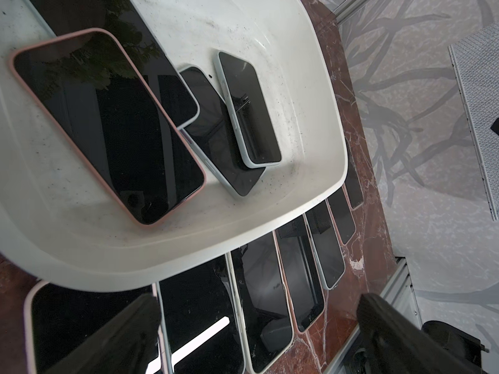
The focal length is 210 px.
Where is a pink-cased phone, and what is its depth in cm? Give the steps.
Pixel: (91, 30)
Edges: (73, 148), (149, 87)
Span in the image = sqrt((149 - 73)^2 + (148 - 87)^2) = 97 px
Actual span ≈ 7.5 cm
Distance = focal length * actual span / span in the image = 210 * 7.5 / 97 = 16.2 cm
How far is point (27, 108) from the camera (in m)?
0.148
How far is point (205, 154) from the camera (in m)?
0.231
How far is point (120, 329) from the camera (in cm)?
7.2
